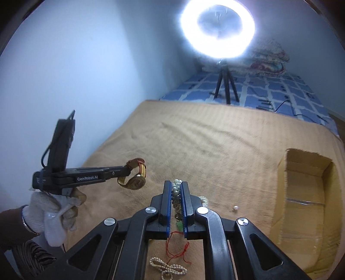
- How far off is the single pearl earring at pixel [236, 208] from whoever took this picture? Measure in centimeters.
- 21.8 cm
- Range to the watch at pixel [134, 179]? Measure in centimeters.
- 21.0 cm
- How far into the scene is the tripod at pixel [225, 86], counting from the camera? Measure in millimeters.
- 449 mm
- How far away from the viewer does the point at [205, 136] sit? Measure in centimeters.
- 38.3 cm
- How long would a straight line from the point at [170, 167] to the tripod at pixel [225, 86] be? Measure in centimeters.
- 38.0 cm
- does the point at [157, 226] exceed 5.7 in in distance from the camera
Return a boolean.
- False
